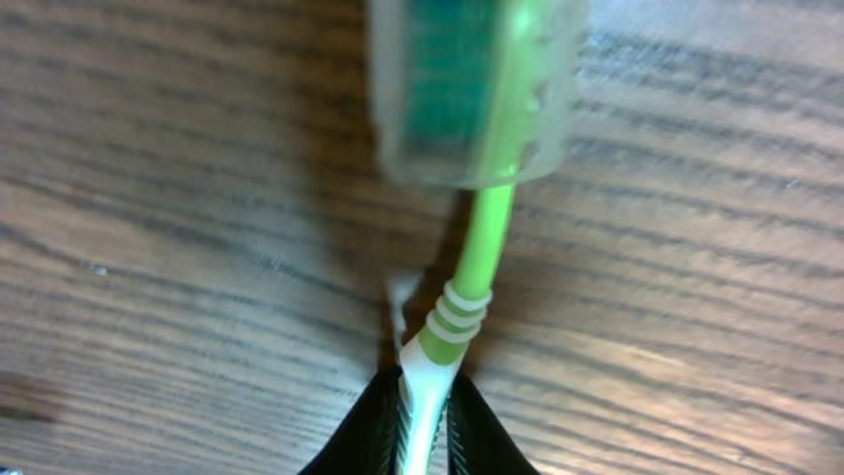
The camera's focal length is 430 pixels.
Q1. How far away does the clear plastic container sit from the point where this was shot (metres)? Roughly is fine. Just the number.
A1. 0.07

